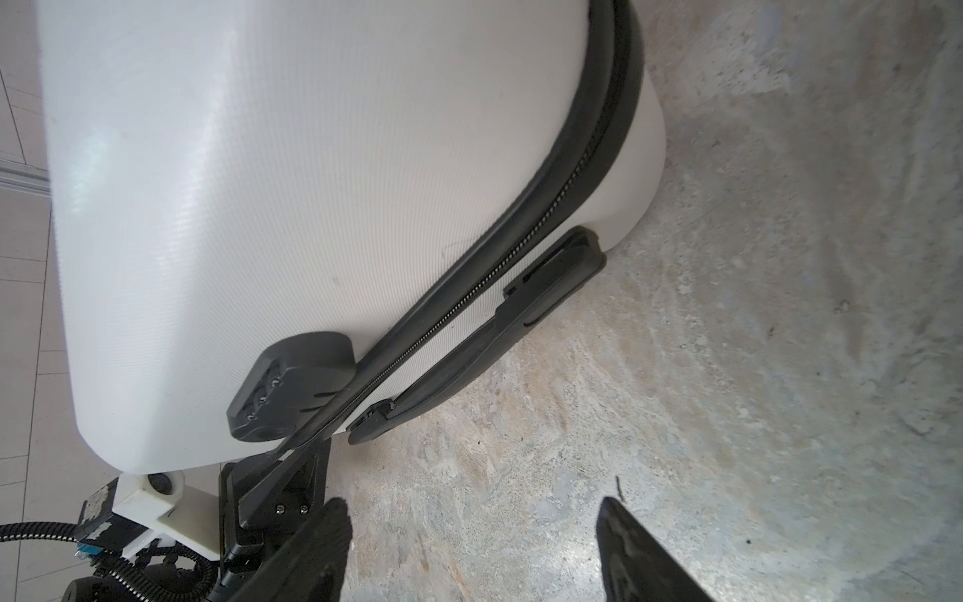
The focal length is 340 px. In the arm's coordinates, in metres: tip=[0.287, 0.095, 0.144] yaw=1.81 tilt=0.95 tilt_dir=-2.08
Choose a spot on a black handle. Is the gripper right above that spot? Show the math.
Black handle: at (495, 334)
Going straight down, the gripper lands at: (631, 442)
Offset right in the picture ≈ -0.030 m
Offset up in the picture ≈ 0.054 m
Picture right, in the arm's axes = (cos(yaw), sin(yaw)) = (cos(1.81), sin(1.81)) = (-0.237, 0.972)
Picture up, in the arm's axes = (-sin(yaw), cos(yaw)) = (-0.972, -0.237)
Move = offset right × picture right + offset up × picture up = -0.030 × (-0.237, 0.972) + 0.054 × (-0.972, -0.237) = (-0.045, -0.042) m
Target = tip + move = (0.287, 0.095) + (-0.045, -0.042) = (0.242, 0.053) m
Distance to move = √((-0.045)² + (-0.042)²) = 0.062 m
Lined up (within 0.02 m)? 0.062 ≥ 0.02, so no
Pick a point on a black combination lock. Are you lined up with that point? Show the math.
Black combination lock: at (291, 385)
Going straight down, the gripper lands at: (631, 442)
Offset right in the picture ≈ -0.055 m
Offset up in the picture ≈ 0.034 m
Picture right, in the arm's axes = (cos(yaw), sin(yaw)) = (cos(1.81), sin(1.81)) = (-0.237, 0.972)
Picture up, in the arm's axes = (-sin(yaw), cos(yaw)) = (-0.972, -0.237)
Move = offset right × picture right + offset up × picture up = -0.055 × (-0.237, 0.972) + 0.034 × (-0.972, -0.237) = (-0.020, -0.062) m
Target = tip + move = (0.287, 0.095) + (-0.020, -0.062) = (0.267, 0.033) m
Distance to move = √((-0.020)² + (-0.062)²) = 0.065 m
Lined up (within 0.02 m)? 0.065 ≥ 0.02, so no
